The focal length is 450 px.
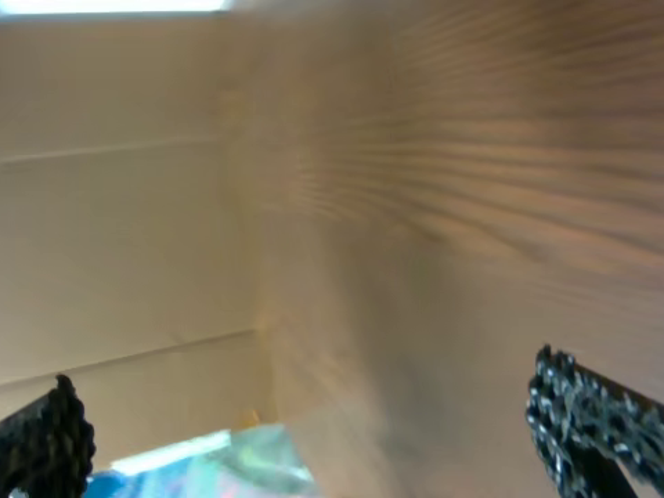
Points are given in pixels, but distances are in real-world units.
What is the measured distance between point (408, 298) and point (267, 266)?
0.45 metres

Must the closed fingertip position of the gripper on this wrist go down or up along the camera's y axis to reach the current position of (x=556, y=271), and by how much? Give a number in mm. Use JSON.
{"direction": "up", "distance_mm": 24}

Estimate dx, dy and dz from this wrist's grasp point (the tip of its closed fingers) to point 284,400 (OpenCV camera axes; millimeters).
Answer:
(-81, 245, 730)

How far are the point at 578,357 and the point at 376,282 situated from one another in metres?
0.20

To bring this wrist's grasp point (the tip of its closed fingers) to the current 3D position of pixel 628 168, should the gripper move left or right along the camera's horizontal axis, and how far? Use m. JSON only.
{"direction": "right", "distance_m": 0.122}

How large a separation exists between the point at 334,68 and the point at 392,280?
19.4 cm

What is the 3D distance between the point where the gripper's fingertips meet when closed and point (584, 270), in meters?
0.17

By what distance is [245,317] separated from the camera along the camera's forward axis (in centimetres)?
89.2

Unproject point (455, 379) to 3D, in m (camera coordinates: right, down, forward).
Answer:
(0.083, 0.088, 0.311)

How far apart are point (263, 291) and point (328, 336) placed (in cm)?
32.1

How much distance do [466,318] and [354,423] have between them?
0.27 meters

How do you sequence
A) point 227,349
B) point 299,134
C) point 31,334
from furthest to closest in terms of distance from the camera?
point 227,349 > point 31,334 > point 299,134

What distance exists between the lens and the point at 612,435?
7.4 centimetres

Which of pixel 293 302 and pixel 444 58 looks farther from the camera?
pixel 293 302

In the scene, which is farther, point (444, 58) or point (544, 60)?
point (444, 58)

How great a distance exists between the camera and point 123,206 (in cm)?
77.6

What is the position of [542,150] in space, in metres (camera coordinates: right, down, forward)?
(0.097, -0.046, 0.215)

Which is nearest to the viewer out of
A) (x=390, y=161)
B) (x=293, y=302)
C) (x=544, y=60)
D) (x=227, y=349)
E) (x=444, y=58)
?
(x=544, y=60)

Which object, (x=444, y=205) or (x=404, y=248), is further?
(x=404, y=248)

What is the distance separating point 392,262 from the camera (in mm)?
364

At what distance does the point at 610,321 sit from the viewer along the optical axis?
7.82 inches

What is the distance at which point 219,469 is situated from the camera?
93.7cm

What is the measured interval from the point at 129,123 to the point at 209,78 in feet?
0.55

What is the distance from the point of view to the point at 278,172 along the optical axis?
61.7 cm

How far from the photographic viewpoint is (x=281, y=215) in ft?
2.10

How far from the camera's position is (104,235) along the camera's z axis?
77.2cm

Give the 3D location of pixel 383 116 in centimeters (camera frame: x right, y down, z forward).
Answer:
(3.8, -9.8, 33.7)
